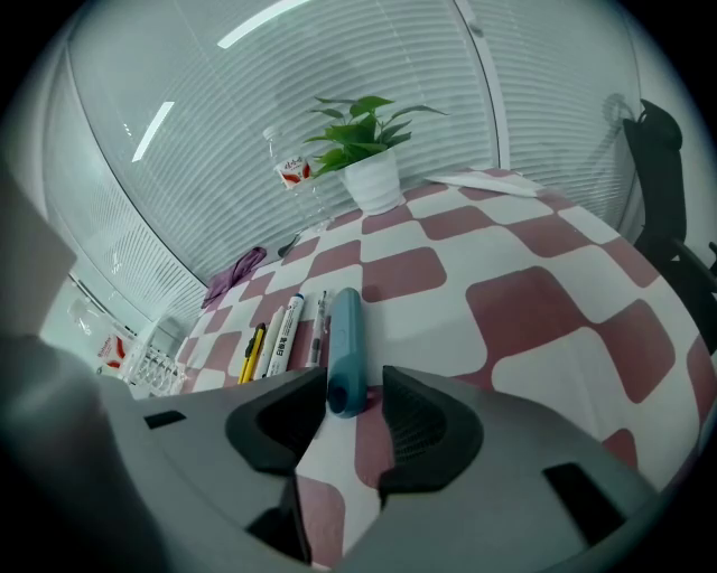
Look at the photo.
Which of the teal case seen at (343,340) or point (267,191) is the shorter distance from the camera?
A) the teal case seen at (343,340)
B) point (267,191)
A) the teal case seen at (343,340)
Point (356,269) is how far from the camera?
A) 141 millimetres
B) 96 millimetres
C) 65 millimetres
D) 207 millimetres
D) 207 millimetres
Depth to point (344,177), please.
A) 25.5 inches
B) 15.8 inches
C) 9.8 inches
C) 9.8 inches
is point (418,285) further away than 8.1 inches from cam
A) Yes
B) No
B) No
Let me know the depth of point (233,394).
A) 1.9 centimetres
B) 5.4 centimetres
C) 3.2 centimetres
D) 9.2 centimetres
B) 5.4 centimetres
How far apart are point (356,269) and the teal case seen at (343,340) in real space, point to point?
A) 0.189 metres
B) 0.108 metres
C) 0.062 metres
B) 0.108 metres
